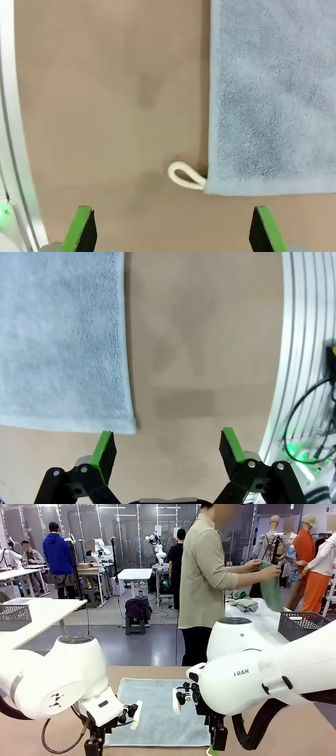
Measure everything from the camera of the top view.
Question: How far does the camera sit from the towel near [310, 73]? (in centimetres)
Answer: 18.9 centimetres

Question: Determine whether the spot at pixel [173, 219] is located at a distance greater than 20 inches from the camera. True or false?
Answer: false

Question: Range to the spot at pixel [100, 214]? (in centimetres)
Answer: 22.5 centimetres

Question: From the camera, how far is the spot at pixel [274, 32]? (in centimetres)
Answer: 18.1 centimetres

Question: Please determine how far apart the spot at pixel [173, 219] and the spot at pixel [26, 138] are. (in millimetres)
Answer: 139 millimetres

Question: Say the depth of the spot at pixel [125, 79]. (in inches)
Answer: 7.6 inches

